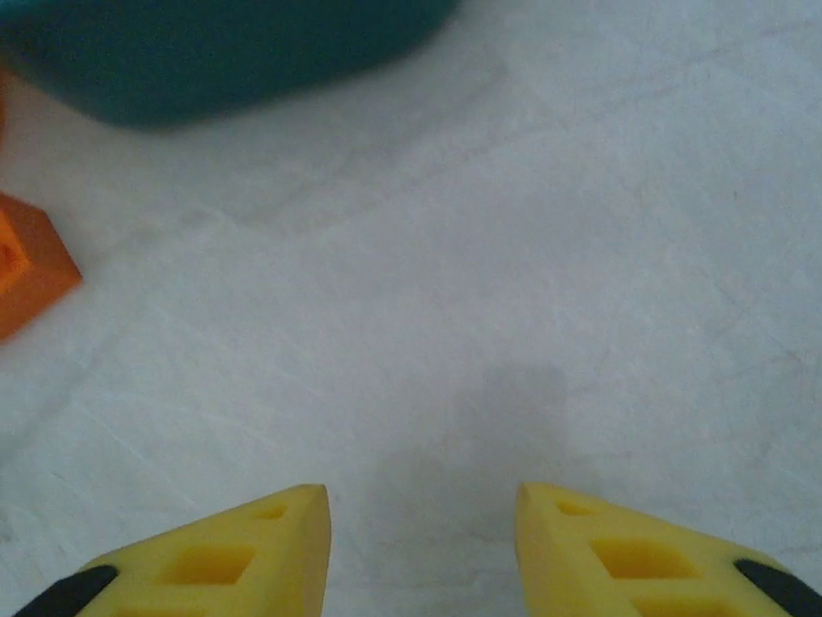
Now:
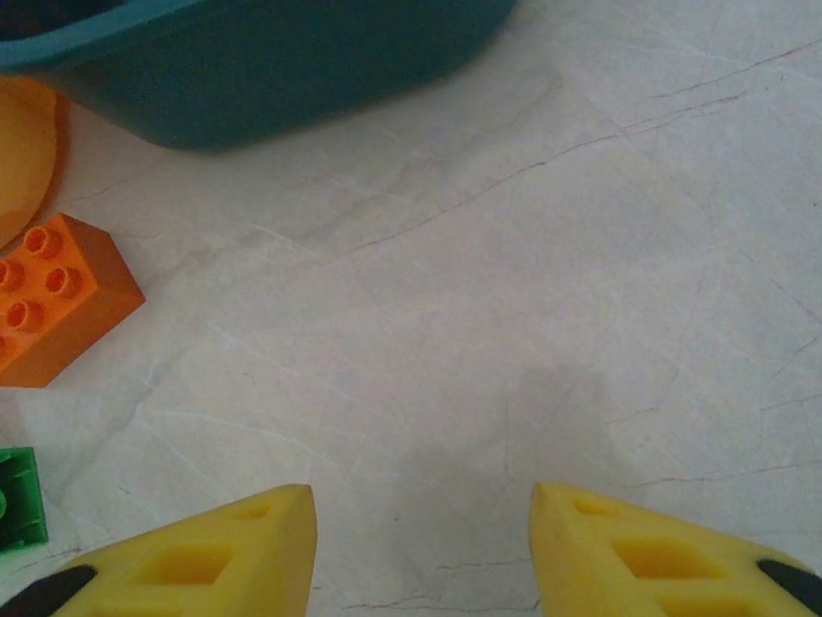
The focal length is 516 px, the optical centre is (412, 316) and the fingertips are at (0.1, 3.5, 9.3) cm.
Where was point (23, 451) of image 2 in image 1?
out of view
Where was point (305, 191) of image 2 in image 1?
[250, 173]
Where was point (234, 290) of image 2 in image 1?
[177, 271]
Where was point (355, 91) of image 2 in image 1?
[301, 71]
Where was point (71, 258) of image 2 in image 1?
[3, 236]
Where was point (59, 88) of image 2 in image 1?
out of view
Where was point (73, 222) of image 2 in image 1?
[8, 199]
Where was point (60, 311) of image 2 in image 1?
out of view
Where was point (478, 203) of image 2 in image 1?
[422, 189]
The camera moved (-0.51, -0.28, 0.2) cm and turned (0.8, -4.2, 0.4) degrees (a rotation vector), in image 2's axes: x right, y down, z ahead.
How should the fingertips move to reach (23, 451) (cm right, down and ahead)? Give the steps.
Same point in image 1: out of view, so can't triangulate
Depth by eye ~ 16.3 cm
Right of the camera ~ -12.5 cm
Down from the camera ~ 4.3 cm
From the fingertips = (right, down, depth) - fingertips = (-12.5, 4.3, 16.3) - (0.1, 3.5, 9.3) = (-12.6, 0.8, 7.0) cm
Between the fingers? no
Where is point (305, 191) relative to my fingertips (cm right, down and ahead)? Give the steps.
Same point in image 1: (250, 173)
Lens distortion: small
With the camera's turn undone = (250, 173) rotated by (-0.8, 4.2, -0.4) degrees = (290, 184)
Parallax in x = 290 - 305 = -15 px
Pixels from centre = 290 - 412 = -122 px
Depth = (focal length * move right - pixels from centre * move ahead) / parallax = (516 * (-0.51) - (-122) * 0.2) / (-15) = (-263.16 - (-24.4)) / (-15) = -238.76 / (-15) = 15.9 cm
Right of the camera = (x - centre x) * depth / focal length = (305 - 412) * 15.9 / 516 = -3.3 cm
Down from the camera = (y - centre y) * depth / focal length = (191 - 316) * 15.9 / 516 = -3.9 cm
From the fingertips = (right, down, depth) - fingertips = (-3.3, -3.9, 15.9) - (0.1, 3.5, 9.3) = (-3.4, -7.4, 6.6) cm
Between the fingers? no
